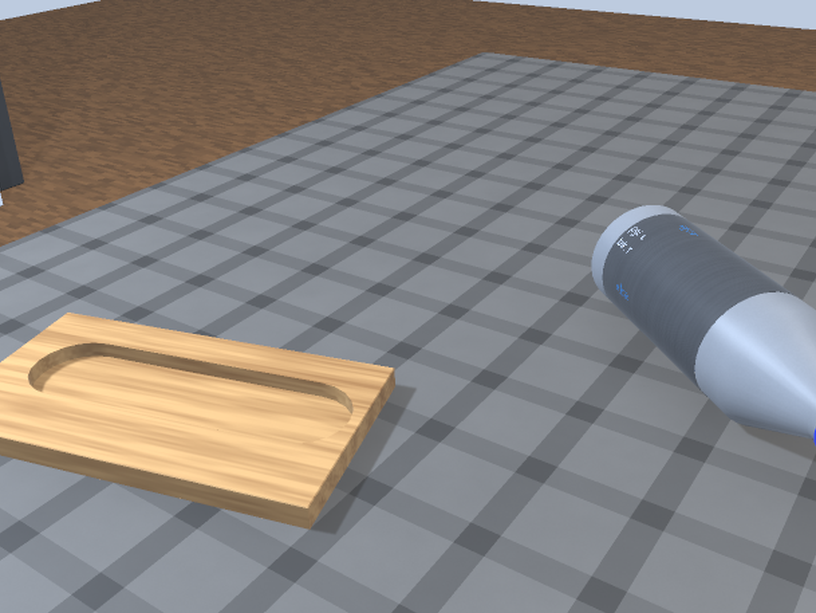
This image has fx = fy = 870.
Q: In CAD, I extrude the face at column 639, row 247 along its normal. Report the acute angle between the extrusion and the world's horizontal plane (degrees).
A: 46
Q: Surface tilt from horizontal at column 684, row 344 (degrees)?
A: 87
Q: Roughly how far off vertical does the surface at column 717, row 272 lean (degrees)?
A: 74
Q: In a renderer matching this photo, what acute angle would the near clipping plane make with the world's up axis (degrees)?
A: 28
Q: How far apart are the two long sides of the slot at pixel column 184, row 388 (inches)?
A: 2
